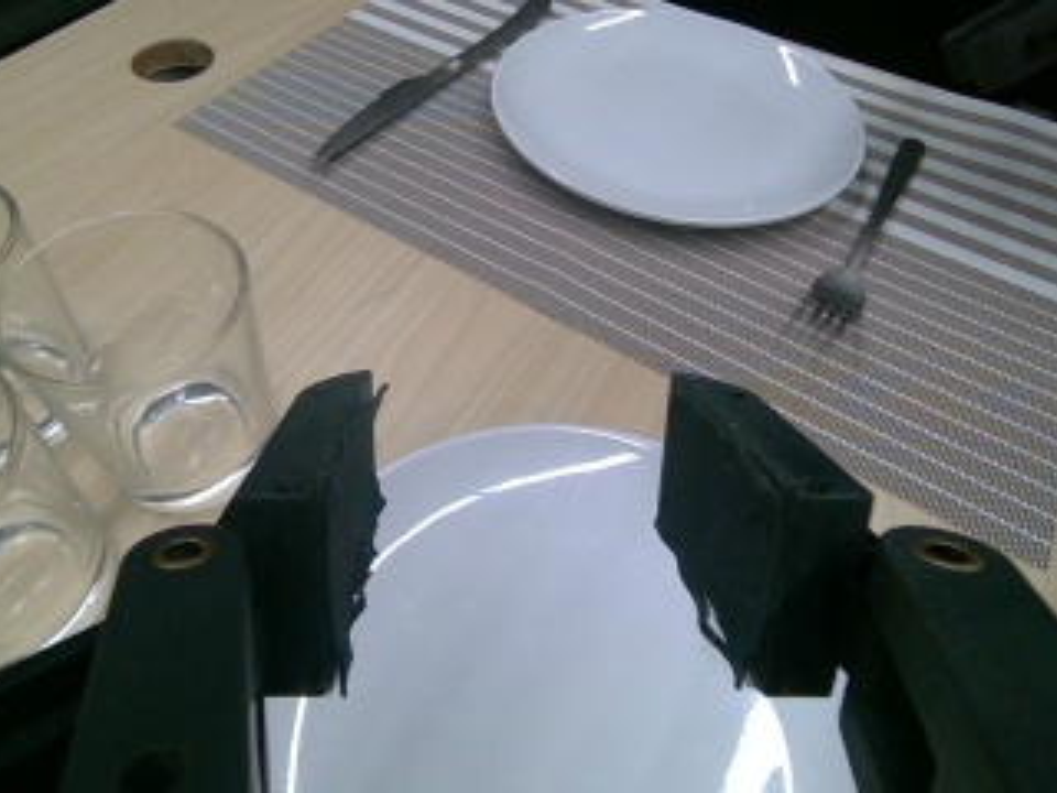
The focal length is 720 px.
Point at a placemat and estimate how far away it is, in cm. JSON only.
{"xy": [936, 398], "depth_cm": 30.2}
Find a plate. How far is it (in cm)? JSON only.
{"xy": [668, 110], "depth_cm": 40.9}
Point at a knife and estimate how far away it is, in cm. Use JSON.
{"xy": [411, 90], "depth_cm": 41.6}
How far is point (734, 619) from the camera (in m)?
0.086
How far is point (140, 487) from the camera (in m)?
0.246
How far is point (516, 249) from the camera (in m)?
0.347
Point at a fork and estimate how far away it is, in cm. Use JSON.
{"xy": [840, 289], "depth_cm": 33.2}
